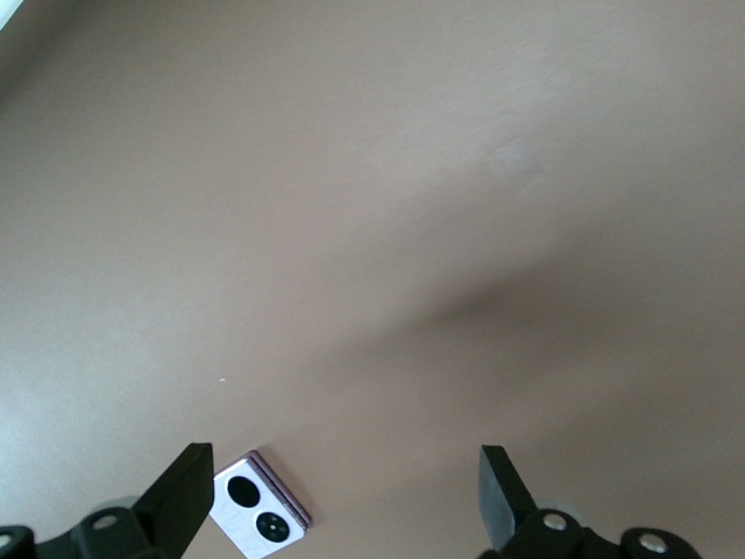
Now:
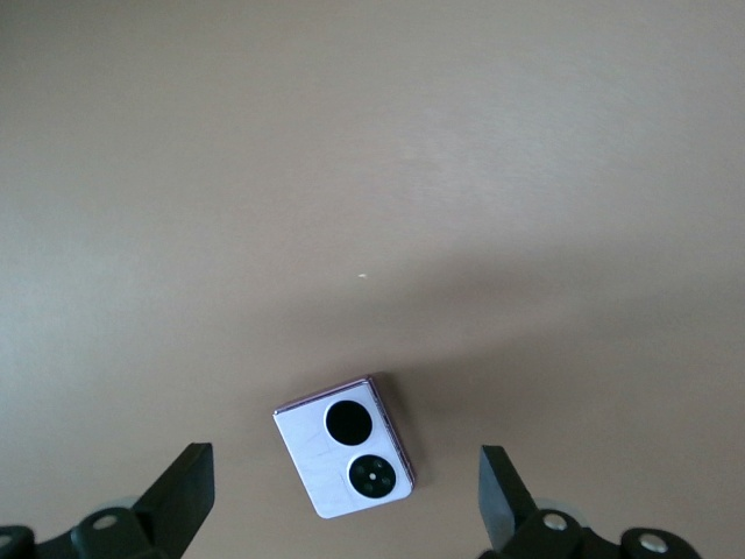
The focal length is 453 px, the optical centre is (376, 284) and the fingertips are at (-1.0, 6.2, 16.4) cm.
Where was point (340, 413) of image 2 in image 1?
[236, 486]
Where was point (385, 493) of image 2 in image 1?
[285, 537]
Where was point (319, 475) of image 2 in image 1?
[239, 531]
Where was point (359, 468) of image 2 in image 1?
[262, 523]
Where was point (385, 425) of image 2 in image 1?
[270, 488]
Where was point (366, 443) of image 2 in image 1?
[259, 504]
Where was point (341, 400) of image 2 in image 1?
[233, 475]
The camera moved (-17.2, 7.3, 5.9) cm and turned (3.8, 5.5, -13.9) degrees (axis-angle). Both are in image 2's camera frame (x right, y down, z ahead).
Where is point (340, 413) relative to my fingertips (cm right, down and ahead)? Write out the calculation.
Match in image 1: (236, 486)
Lens distortion: small
Corrected for the turn = (236, 486) rotated by (-3.8, -5.5, 13.9) degrees = (130, 484)
Shift in x = 130 - 340 = -210 px
Pixels from centre = 130 - 376 = -246 px
Depth = (focal length · move right - pixels from centre · move ahead) / shift = (453 · (-17.2) - (-246) · 5.9) / (-210) = (-7791.6 - (-1451.4)) / (-210) = -6340.2 / (-210) = 30.2 cm
Right of the camera = (x - centre x) · depth / focal length = (340 - 376) · 30.2 / 453 = -2.4 cm
Down from the camera = (y - centre y) · depth / focal length = (413 - 284) · 30.2 / 453 = 8.6 cm
From the fingertips = (right, down, depth) - fingertips = (-2.4, 8.6, 30.2) - (-1.0, 6.2, 16.4) = (-1.4, 2.4, 13.8) cm
Between the fingers? no
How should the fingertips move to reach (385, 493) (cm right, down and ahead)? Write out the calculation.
Match in image 1: (285, 537)
Lens distortion: small
Corrected for the turn = (285, 537) rotated by (-3.8, -5.5, 13.9) degrees = (168, 549)
Shift in x = 168 - 385 = -217 px
Pixels from centre = 168 - 376 = -208 px
Depth = (focal length · move right - pixels from centre · move ahead) / shift = (453 · (-17.2) - (-208) · 5.9) / (-217) = (-7791.6 - (-1227.2)) / (-217) = -6564.4 / (-217) = 30.3 cm
Right of the camera = (x - centre x) · depth / focal length = (385 - 376) · 30.3 / 453 = 0.6 cm
Down from the camera = (y - centre y) · depth / focal length = (493 - 284) · 30.3 / 453 = 14.0 cm
From the fingertips = (right, down, depth) - fingertips = (0.6, 14.0, 30.3) - (-1.0, 6.2, 16.4) = (1.6, 7.8, 13.9) cm
Between the fingers? no
